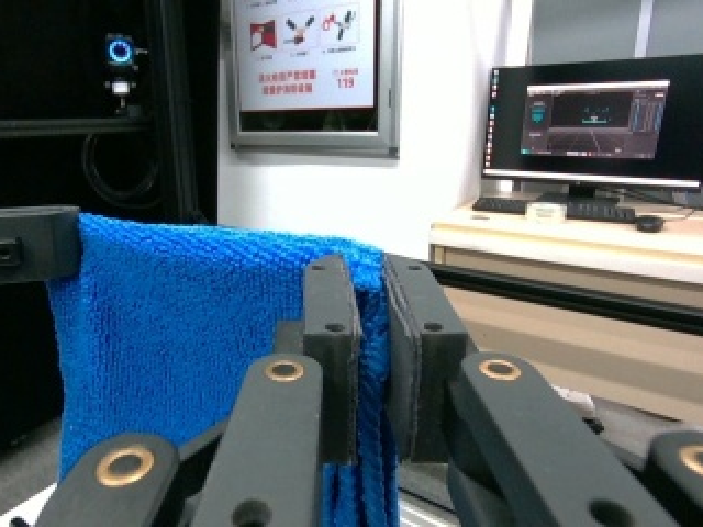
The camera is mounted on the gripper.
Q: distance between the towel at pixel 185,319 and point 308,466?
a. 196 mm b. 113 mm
b
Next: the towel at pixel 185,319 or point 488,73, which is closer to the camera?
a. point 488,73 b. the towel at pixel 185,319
b
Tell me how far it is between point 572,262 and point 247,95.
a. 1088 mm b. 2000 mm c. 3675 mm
a
